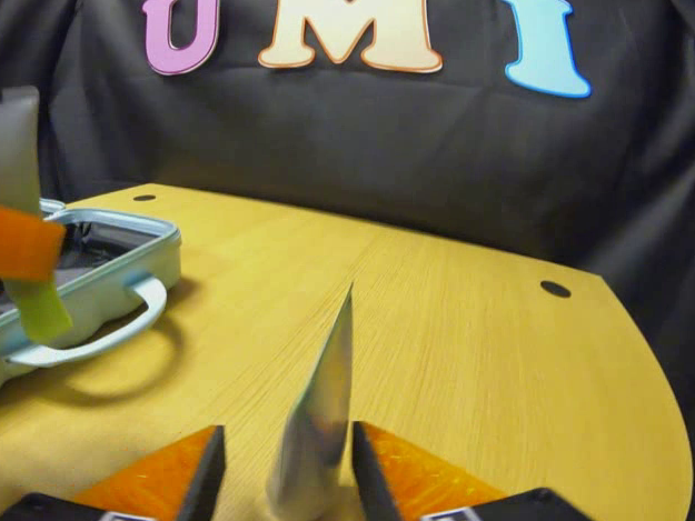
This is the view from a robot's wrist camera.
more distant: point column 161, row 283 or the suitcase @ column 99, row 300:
point column 161, row 283
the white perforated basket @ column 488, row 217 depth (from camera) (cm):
no white perforated basket visible
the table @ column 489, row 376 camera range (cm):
29.2
